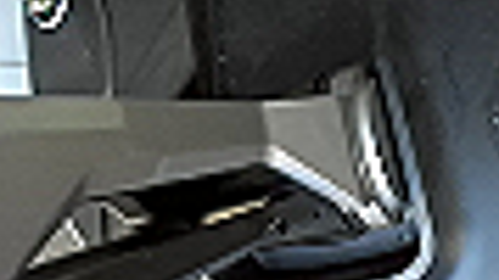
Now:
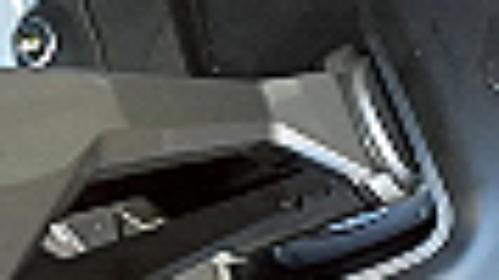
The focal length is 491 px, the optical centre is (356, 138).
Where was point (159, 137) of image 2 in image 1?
[154, 165]
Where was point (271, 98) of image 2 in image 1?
[271, 120]
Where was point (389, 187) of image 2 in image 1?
[378, 217]
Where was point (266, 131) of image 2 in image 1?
[261, 154]
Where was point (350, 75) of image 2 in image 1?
[354, 98]
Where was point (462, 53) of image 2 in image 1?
[470, 89]
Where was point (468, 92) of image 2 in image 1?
[469, 129]
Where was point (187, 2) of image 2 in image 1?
out of view
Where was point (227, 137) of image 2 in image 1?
[219, 162]
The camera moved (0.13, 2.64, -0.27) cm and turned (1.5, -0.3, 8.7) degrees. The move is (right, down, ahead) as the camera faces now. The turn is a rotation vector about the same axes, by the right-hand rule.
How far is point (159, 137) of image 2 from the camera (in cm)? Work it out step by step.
In image 1: (154, 165)
Lens distortion: small
With the camera's turn undone = (154, 165) rotated by (-1.5, 0.3, -8.7) degrees = (164, 208)
Disparity in y = 208 − 137 = 71 px
Pixels from centre = 208 − 138 = 70 px
Depth = (focal length × move down − pixels from centre × move ahead) / disparity = (491 × 2.64 − 70 × (-0.27)) / 71 = (1296.24 − (-18.9)) / 71 = 1315.14 / 71 = 18.5 cm
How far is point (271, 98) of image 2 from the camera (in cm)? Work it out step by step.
In image 1: (271, 120)
Lens distortion: small
With the camera's turn undone = (271, 120) rotated by (-1.5, 0.3, -8.7) degrees = (273, 146)
Disparity in y = 146 − 98 = 48 px
Pixels from centre = 146 − 138 = 8 px
Depth = (focal length × move down − pixels from centre × move ahead) / disparity = (491 × 2.64 − 8 × (-0.27)) / 48 = (1296.24 − (-2.16)) / 48 = 1298.4 / 48 = 27.1 cm
